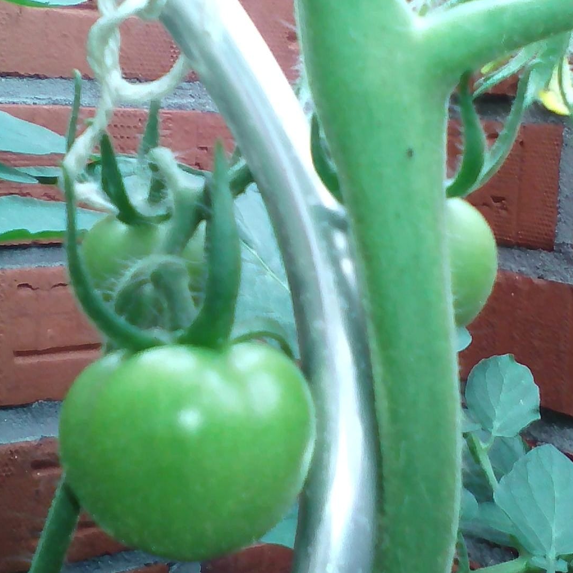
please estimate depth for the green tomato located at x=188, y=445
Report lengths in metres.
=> 0.200 meters
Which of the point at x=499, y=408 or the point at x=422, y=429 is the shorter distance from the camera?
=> The point at x=422, y=429
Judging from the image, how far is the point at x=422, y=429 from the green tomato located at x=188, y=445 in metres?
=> 0.045 meters
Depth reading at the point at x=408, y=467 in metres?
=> 0.203 meters
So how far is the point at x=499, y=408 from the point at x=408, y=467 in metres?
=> 0.193 meters
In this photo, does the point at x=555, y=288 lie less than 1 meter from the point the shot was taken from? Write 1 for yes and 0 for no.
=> 1
